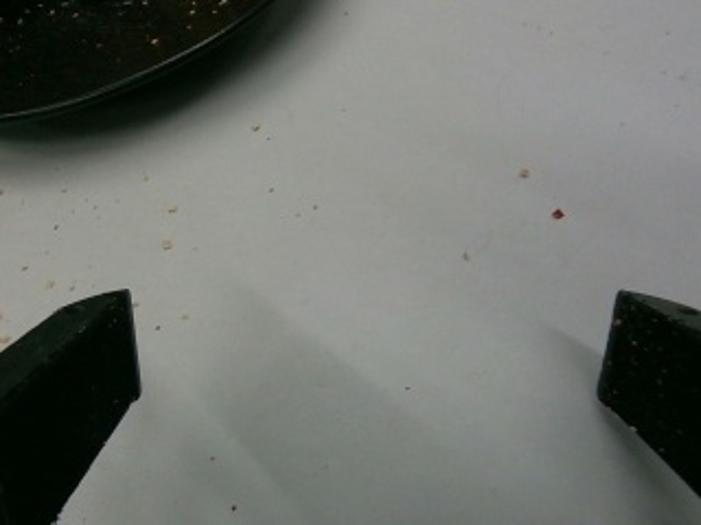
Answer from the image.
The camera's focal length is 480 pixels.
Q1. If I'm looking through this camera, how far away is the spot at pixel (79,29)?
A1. 187mm.

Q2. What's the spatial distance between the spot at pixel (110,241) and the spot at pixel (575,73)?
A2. 150mm.

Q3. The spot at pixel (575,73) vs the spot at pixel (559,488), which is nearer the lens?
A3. The spot at pixel (559,488).

